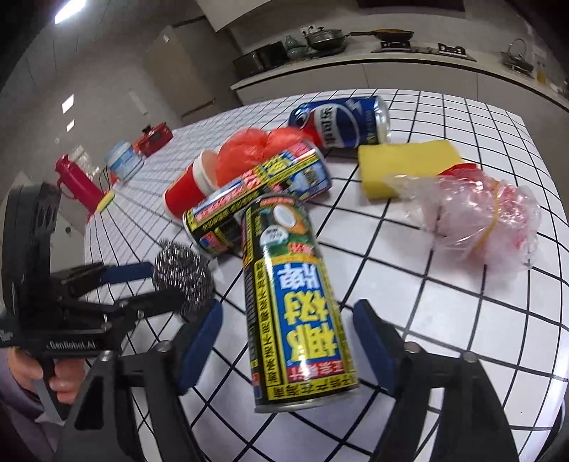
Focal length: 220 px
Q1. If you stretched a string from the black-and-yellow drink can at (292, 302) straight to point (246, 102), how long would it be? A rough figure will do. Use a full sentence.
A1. Going straight from the black-and-yellow drink can at (292, 302) to point (246, 102) covers 2.33 metres.

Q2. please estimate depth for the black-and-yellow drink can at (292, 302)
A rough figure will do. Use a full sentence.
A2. The z-distance from the camera to the black-and-yellow drink can at (292, 302) is 0.09 metres.

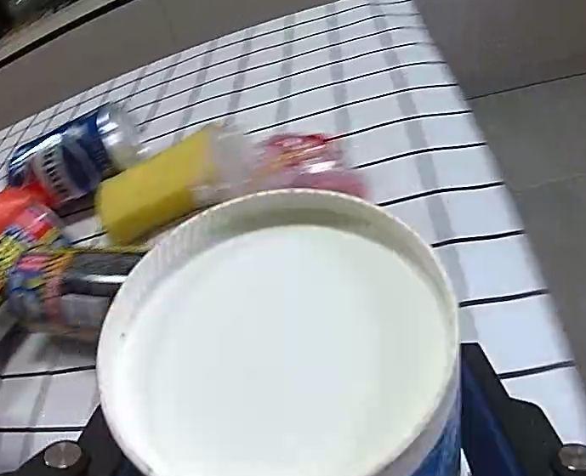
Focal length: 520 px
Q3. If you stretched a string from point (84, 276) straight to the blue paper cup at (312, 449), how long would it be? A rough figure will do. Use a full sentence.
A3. Going straight from point (84, 276) to the blue paper cup at (312, 449) covers 0.21 metres.

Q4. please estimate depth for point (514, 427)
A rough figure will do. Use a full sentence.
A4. The z-distance from the camera to point (514, 427) is 0.08 metres.

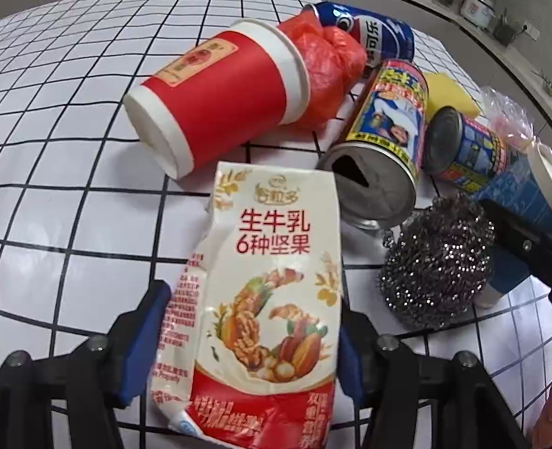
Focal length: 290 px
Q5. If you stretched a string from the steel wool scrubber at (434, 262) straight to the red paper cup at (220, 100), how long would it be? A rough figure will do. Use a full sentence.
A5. Going straight from the steel wool scrubber at (434, 262) to the red paper cup at (220, 100) covers 0.12 metres.

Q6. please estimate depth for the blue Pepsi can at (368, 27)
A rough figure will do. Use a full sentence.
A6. The z-distance from the camera to the blue Pepsi can at (368, 27) is 0.21 metres.

